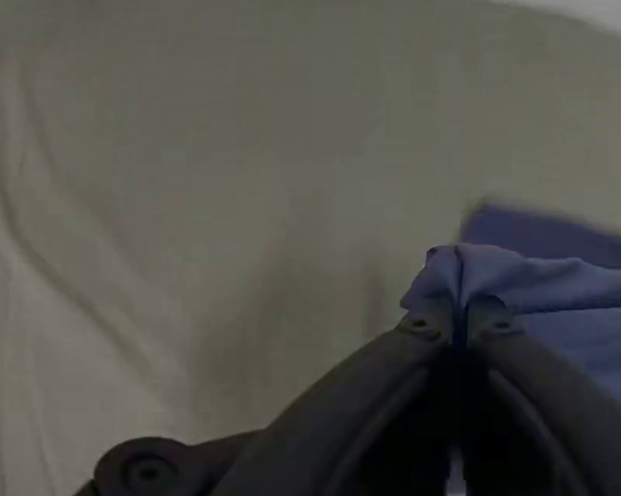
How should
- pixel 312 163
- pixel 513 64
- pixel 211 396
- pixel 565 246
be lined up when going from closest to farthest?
pixel 211 396, pixel 565 246, pixel 312 163, pixel 513 64

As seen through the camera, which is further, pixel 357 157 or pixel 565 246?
pixel 357 157

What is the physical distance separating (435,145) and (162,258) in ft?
0.961

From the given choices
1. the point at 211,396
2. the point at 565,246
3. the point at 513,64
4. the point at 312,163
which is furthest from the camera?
the point at 513,64

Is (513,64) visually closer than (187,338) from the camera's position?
No

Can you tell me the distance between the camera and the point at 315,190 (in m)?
0.397

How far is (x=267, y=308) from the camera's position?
1.072ft

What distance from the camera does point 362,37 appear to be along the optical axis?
59.9cm

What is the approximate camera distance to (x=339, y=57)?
55.5 centimetres

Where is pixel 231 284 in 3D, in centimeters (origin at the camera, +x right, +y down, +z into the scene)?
(-6.0, 2.9, 33.7)

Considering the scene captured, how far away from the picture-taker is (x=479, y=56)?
597 mm

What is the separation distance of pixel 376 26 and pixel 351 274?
0.467m

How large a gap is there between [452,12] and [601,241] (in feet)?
1.927

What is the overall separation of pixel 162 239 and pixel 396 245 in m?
0.191

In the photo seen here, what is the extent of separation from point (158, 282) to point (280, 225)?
0.360ft

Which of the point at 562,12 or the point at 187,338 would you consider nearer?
the point at 187,338

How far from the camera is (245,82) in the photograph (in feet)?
1.638

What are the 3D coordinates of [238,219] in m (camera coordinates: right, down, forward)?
(-0.060, -0.022, 0.373)

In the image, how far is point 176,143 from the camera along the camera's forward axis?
424mm

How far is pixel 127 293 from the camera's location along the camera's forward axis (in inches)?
12.86

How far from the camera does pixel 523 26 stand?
71.6 cm

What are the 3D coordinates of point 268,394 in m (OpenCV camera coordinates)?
(-0.031, 0.096, 0.288)

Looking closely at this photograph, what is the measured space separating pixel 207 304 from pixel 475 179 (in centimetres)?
27.6
